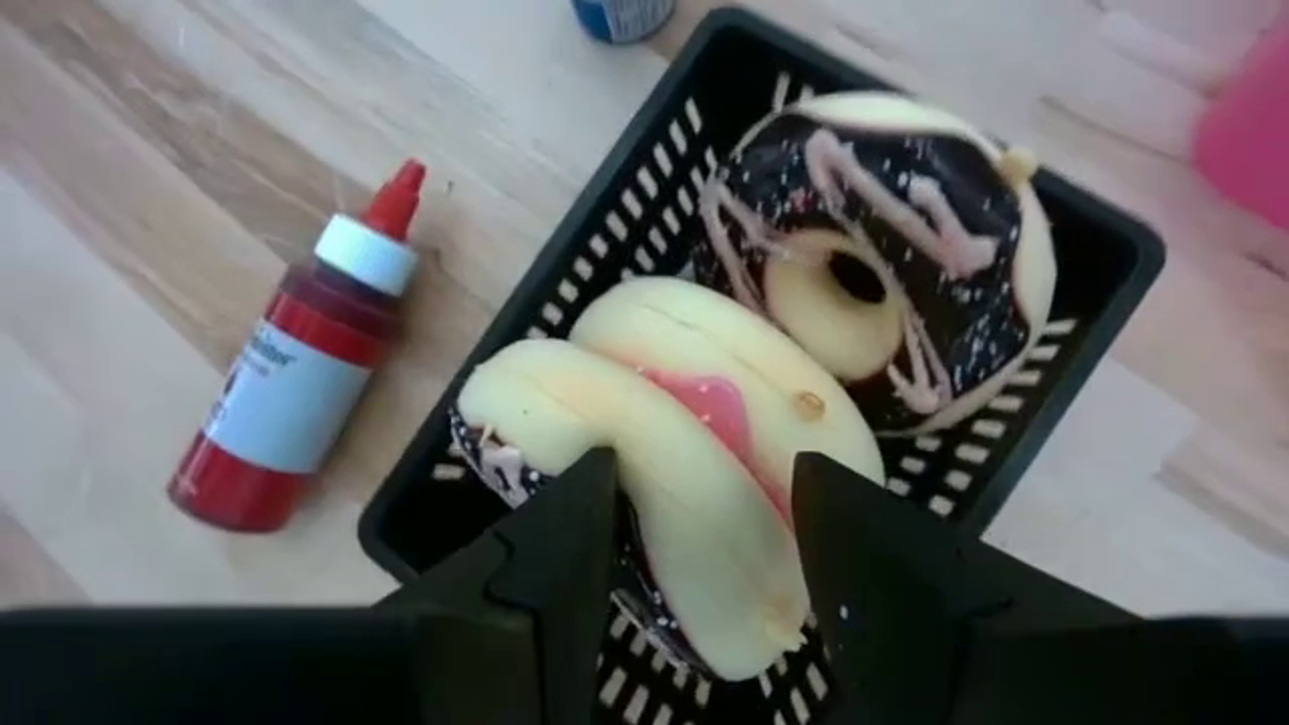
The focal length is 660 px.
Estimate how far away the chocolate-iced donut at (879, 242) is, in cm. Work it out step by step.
Actual size ≈ 7.3 cm
Edge pixels: (758, 128), (1024, 353)
Size in pixels = sqrt((1024 - 758)^2 + (353 - 128)^2) = 348 px
Depth = focal length * actual size / size in pixels = 660 * 7.3 / 348 = 13.8 cm
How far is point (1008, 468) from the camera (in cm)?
13.3
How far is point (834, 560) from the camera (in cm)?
8.8
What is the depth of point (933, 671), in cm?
6.4
